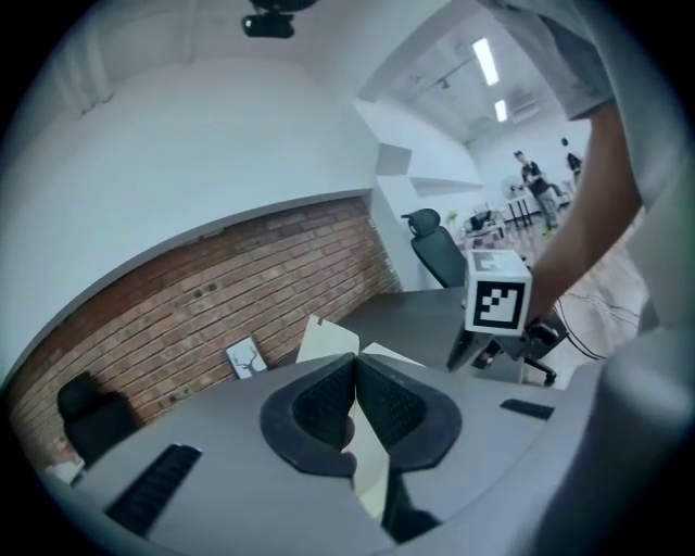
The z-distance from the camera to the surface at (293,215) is 84 cm.
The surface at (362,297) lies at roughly 100 cm from the camera.
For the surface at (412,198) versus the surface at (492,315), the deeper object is the surface at (412,198).
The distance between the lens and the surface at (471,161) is 320 cm.
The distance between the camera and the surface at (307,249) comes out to 86 cm.
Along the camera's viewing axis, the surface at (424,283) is 107 cm out.
